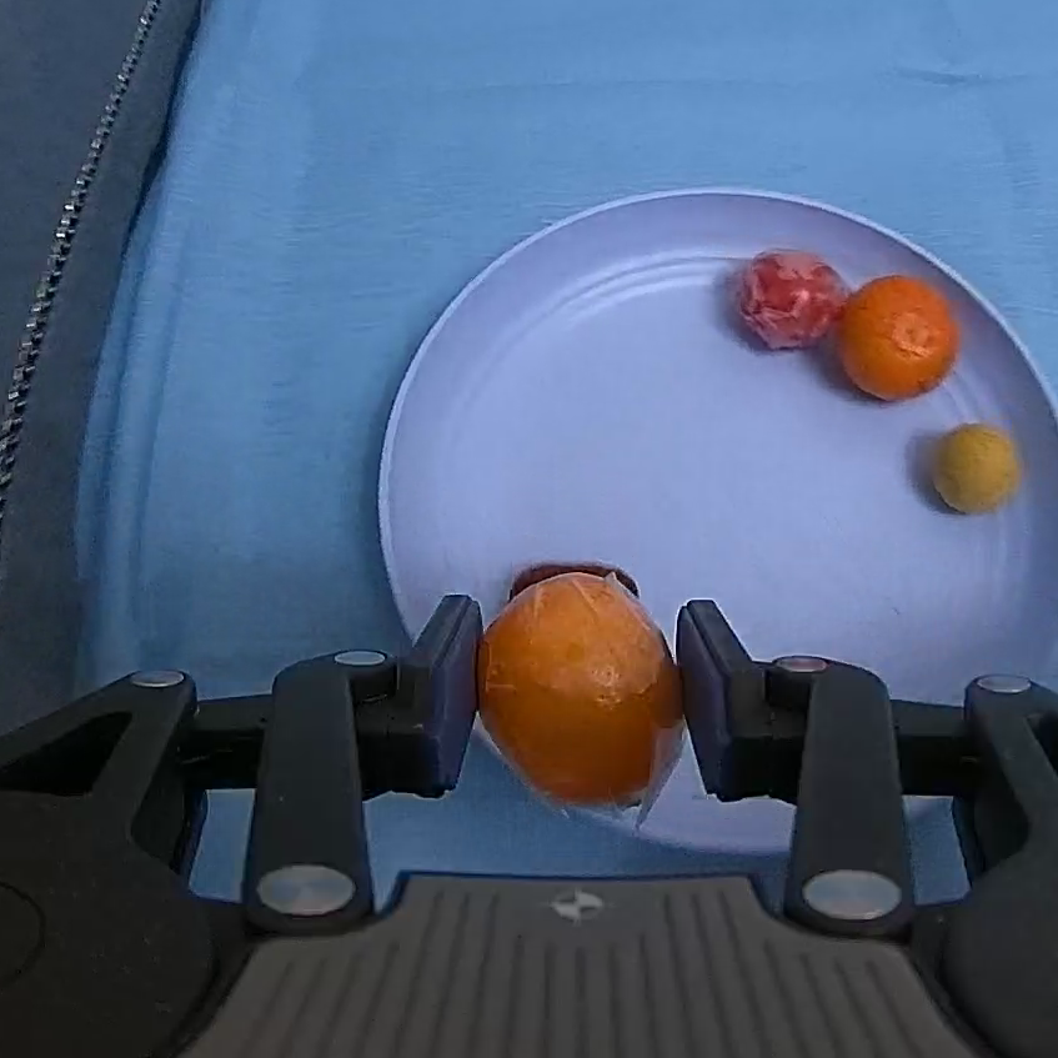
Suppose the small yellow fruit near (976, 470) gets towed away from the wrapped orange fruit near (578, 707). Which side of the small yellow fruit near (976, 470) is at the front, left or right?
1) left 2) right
2
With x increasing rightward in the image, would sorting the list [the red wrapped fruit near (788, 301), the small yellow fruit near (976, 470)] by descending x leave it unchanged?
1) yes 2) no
2
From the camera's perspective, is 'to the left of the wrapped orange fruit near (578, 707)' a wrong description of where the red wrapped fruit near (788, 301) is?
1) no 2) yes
2
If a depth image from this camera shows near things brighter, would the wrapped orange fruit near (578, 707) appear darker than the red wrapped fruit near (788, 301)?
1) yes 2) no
2
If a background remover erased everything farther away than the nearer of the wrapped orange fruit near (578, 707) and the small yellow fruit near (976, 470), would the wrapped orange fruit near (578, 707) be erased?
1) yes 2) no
2
